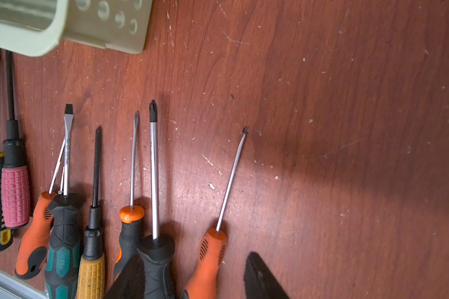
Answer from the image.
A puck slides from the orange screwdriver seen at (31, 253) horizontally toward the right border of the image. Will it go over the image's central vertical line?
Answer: Yes
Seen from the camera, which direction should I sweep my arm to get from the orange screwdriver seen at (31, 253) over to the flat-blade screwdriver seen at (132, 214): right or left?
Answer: Right
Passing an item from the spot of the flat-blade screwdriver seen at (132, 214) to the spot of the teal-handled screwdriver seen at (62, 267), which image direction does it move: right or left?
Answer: Left
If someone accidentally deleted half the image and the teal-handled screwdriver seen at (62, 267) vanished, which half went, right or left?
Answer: Left
